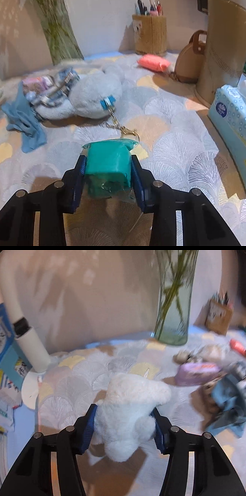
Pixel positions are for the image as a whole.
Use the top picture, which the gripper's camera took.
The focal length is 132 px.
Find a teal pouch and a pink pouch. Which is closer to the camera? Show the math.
Teal pouch: pixel (108, 161), depth ≈ 10.0 cm
Pink pouch: pixel (153, 64), depth ≈ 22.5 cm
Compare the depths: 10.0 < 22.5
Answer: teal pouch
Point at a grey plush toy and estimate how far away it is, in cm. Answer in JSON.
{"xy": [96, 95], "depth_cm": 13.7}
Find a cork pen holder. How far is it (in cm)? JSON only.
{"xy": [149, 33], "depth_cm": 25.3}
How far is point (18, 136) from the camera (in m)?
0.186
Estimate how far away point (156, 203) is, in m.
0.062
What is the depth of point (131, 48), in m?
0.363
